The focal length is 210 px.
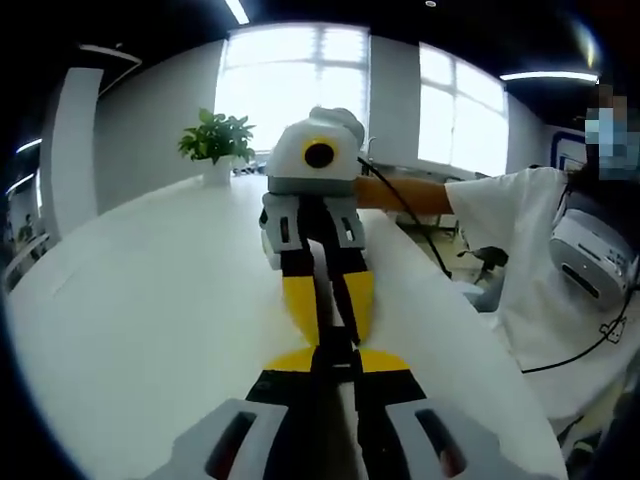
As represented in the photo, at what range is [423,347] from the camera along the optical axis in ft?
0.415

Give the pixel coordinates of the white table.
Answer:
(131, 300)

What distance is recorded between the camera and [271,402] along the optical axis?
0.191ft

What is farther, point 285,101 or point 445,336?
point 285,101

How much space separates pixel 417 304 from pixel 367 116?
97.50 inches

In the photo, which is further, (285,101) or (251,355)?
(285,101)

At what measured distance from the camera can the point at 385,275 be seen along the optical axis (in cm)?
21.2

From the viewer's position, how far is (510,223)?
24.2 cm

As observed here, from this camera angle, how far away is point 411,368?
0.111 metres

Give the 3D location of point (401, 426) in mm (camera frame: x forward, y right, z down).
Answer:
(45, 22, 53)

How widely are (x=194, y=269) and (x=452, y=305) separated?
26.9 centimetres

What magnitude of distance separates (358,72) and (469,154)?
6.254 feet

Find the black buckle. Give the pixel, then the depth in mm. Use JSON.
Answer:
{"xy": [336, 345], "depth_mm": 130}

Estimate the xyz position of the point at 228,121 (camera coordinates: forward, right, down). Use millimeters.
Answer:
(758, -462, -595)

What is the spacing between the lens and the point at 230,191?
2.064ft

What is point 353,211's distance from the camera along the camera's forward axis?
201mm

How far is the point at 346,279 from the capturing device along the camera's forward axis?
156 millimetres

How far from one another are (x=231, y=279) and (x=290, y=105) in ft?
7.996

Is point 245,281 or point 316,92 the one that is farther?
point 316,92
